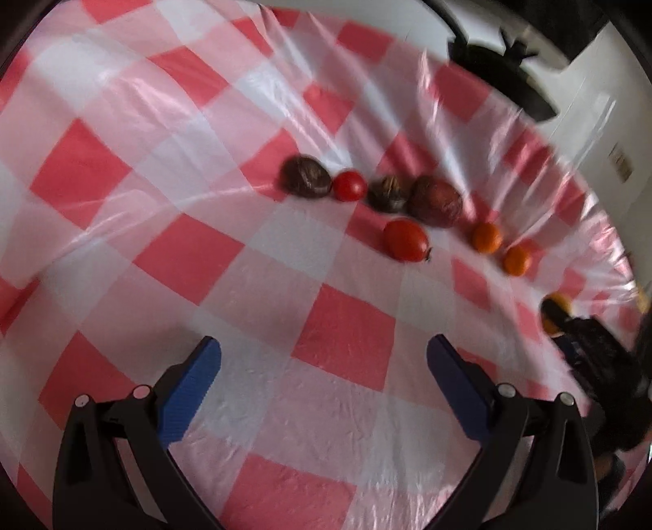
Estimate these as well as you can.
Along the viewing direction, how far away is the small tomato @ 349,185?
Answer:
Maybe 0.212 m.
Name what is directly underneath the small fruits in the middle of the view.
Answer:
A red and white checkered tablecloth.
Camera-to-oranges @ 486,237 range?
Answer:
Roughly 0.251 m.
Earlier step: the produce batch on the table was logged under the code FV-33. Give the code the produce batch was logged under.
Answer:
The produce batch was logged under the code FV-33.
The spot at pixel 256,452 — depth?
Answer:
Close to 0.089 m.
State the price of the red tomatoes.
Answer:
Can't tell from the photo.
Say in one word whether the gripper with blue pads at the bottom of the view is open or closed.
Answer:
Open
